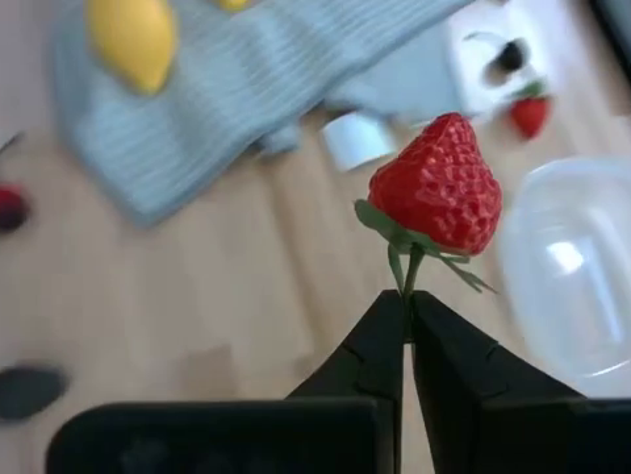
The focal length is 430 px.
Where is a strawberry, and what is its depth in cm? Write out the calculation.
Pixel: (530, 109)
Edges: (516, 126), (545, 96)
Apparent span = √((545 - 516)² + (126 - 96)²) = 42 px
True span ≈ 3.3 cm
Distance = focal length · true span / apparent span = 430 · 3.3 / 42 = 33.8 cm
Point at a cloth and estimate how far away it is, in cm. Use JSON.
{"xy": [264, 58], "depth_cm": 27.8}
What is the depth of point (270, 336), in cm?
25.0
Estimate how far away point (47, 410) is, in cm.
20.0
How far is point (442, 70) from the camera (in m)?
0.35
